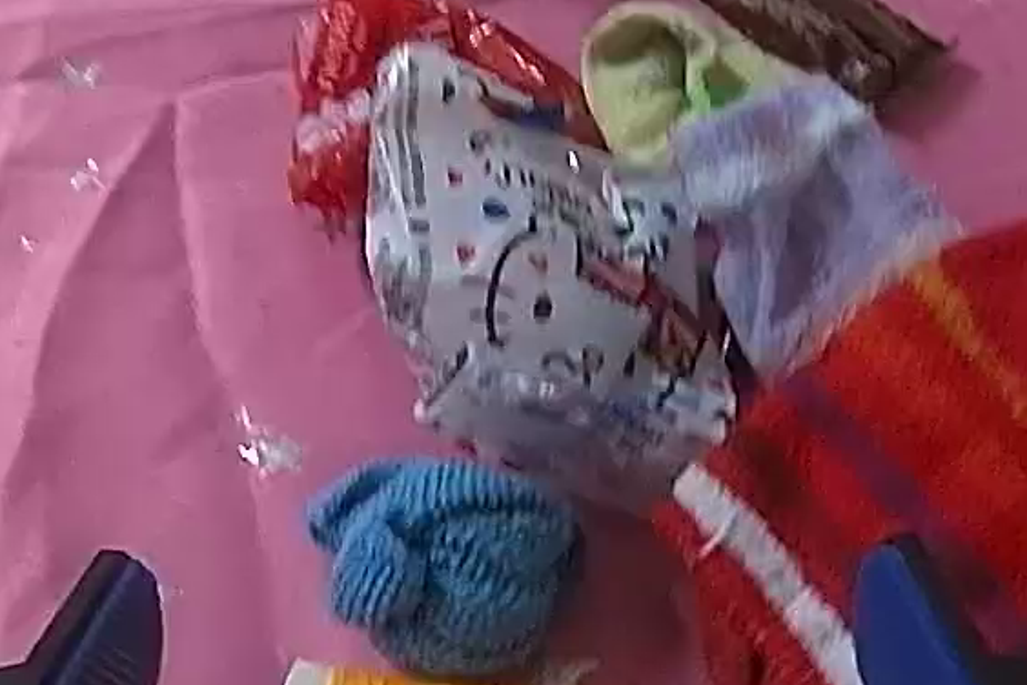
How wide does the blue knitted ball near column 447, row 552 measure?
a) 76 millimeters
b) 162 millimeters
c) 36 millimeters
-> c
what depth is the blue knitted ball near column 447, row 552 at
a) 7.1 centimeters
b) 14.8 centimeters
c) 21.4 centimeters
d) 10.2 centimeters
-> b
